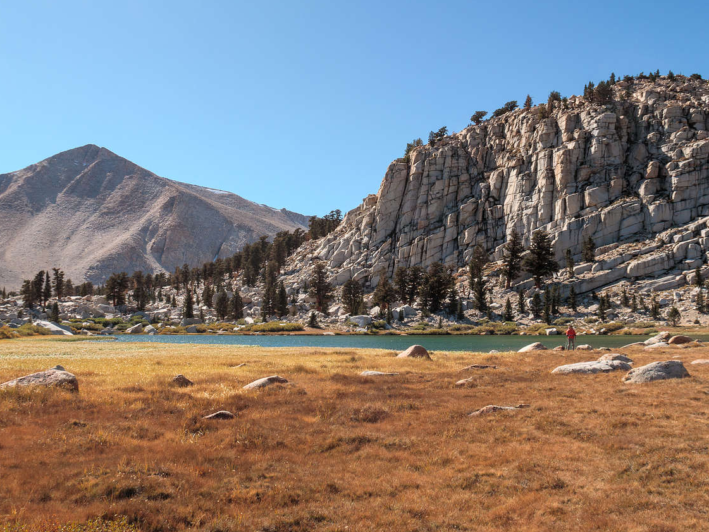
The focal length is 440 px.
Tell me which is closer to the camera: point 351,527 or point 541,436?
point 351,527

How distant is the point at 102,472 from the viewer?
474 inches

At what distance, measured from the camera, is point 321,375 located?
102ft

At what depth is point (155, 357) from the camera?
4418 centimetres

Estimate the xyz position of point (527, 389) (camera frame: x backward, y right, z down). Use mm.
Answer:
(-25287, 9852, 7085)

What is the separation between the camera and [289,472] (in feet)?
42.9

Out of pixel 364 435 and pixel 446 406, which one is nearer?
pixel 364 435

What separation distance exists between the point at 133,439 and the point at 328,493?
25.4 feet

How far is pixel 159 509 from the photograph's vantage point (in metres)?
10.3

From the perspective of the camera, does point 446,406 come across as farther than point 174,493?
Yes

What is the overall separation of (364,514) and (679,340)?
2356 inches

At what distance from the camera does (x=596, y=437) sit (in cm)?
1605

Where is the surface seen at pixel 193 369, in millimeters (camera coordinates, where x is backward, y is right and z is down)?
(-33555, -12273, 7935)

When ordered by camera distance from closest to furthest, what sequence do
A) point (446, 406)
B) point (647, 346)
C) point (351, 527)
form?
point (351, 527) < point (446, 406) < point (647, 346)

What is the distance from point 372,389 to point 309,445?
1007 centimetres

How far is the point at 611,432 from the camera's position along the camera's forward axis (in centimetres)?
1649

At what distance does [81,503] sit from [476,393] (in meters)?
19.6

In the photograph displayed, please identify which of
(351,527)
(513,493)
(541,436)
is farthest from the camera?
(541,436)

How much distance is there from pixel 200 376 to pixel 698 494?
1029 inches

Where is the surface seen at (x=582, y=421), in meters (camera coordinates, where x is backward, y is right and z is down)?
(-18.15, 9.27, 6.36)

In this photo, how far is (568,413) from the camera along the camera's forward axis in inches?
771

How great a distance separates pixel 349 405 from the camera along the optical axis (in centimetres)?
2117

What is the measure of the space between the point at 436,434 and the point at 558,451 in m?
4.29
